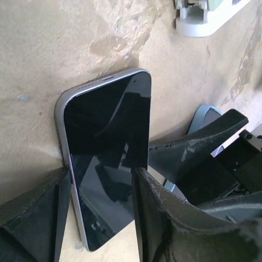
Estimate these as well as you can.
The forward offset of the phone at pixel (108, 125) from the gripper's fingertips along the tool axis is 0.8 inches.
